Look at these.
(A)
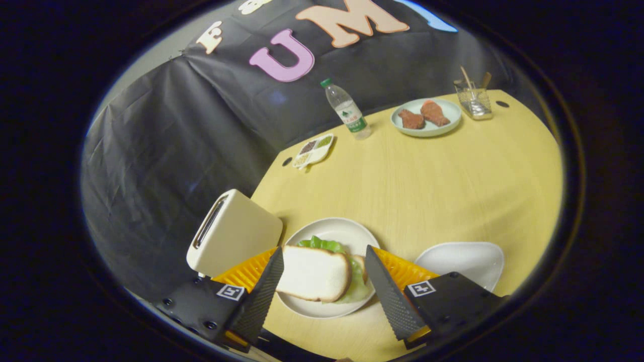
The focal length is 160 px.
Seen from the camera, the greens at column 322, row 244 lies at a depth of 25.6 centimetres.
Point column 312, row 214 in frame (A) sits 36.3 centimetres from the camera.
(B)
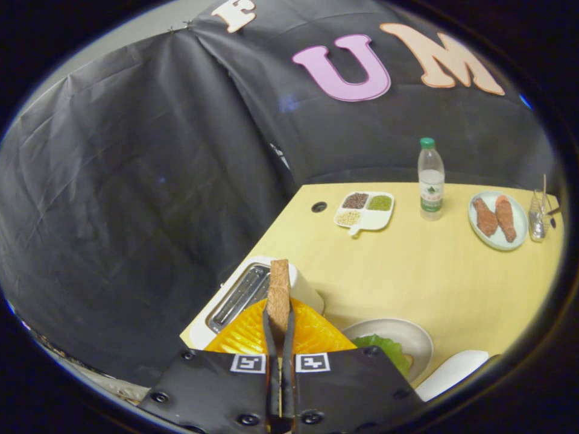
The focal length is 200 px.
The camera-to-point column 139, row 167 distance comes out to 51.5 centimetres.
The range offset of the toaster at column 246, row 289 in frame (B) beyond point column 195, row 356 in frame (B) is 24.1 centimetres.
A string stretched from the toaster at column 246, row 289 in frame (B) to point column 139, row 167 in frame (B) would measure 59.8 centimetres.
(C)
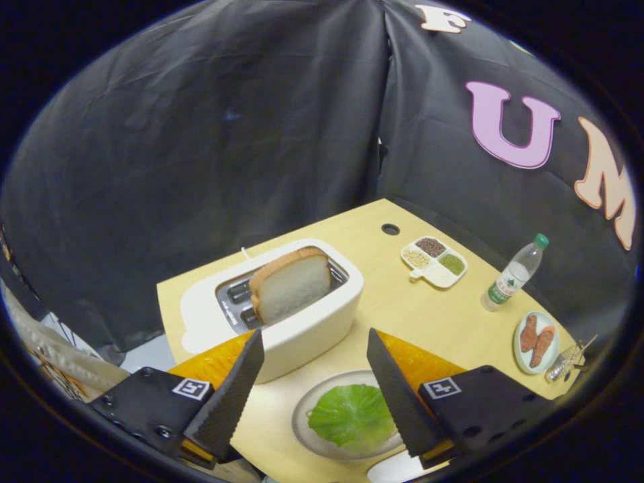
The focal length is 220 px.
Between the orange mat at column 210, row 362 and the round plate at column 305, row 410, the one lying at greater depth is the round plate.
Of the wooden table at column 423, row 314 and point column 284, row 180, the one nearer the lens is the wooden table at column 423, row 314.
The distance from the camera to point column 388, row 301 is 41.1 centimetres.
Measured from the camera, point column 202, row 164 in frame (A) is 67.2 centimetres away.
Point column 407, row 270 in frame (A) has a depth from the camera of 9.3 centimetres.
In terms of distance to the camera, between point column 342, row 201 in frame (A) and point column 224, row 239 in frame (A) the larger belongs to point column 342, row 201 in frame (A).
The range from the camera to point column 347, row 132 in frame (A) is 57.5 centimetres.
